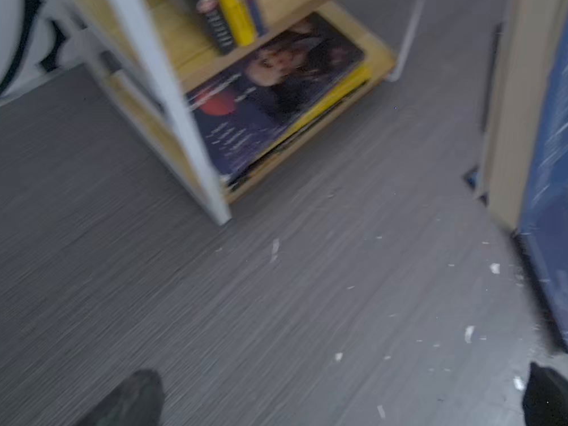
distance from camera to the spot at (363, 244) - 40.6 centimetres
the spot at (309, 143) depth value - 45.3 centimetres
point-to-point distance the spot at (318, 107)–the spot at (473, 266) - 23.4 centimetres
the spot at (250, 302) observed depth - 38.8 centimetres
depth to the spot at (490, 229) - 40.8 centimetres
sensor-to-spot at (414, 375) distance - 35.9 centimetres
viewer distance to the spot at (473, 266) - 39.3 centimetres
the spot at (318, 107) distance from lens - 40.0 centimetres
